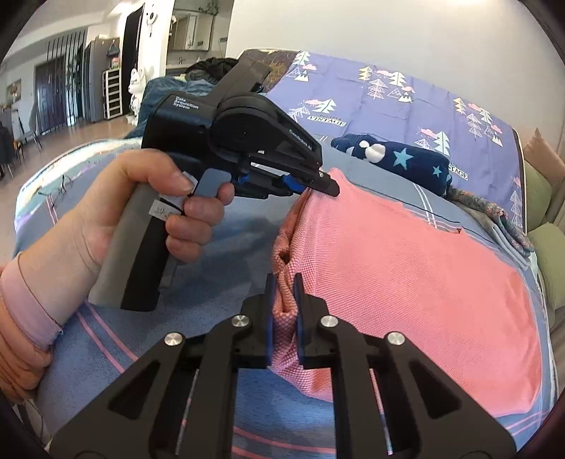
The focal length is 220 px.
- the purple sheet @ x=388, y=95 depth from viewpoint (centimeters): 88.5
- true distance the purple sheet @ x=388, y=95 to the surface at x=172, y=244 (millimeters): 1195
